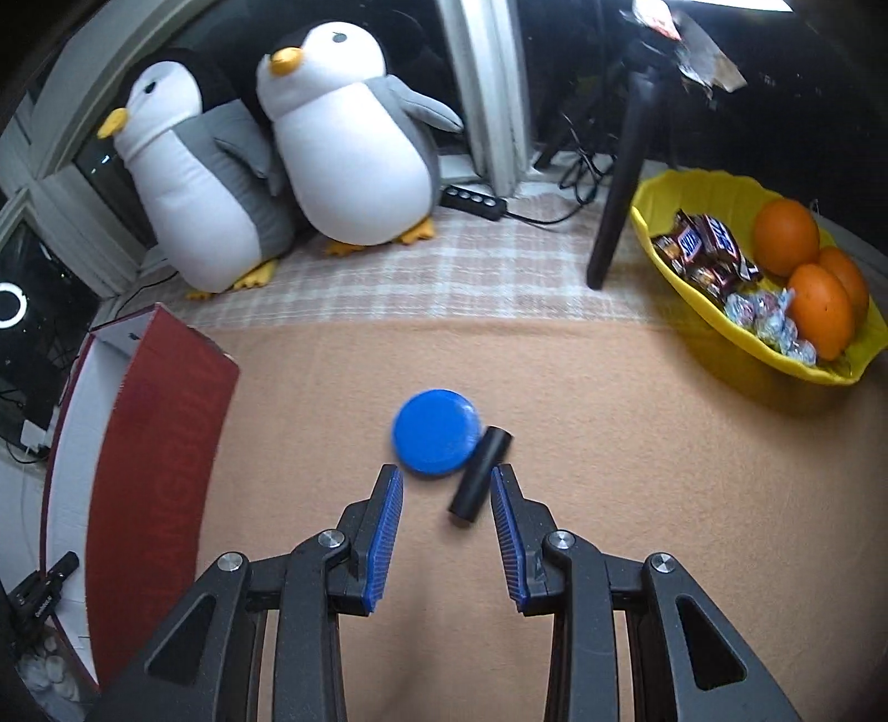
Planning a pinch grasp on the blue lid: how wide is it, in cm? That'd be about 4.8 centimetres.
